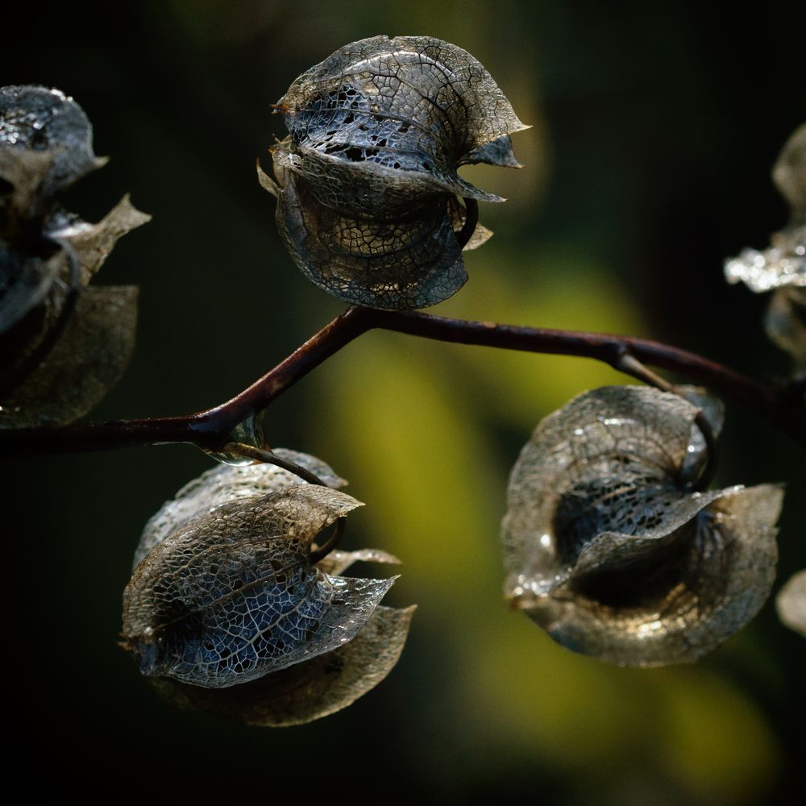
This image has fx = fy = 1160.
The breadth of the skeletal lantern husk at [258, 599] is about 26 millimetres.
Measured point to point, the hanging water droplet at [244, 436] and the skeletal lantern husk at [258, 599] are 15 millimetres apart.
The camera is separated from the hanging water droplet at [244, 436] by 109 millimetres.
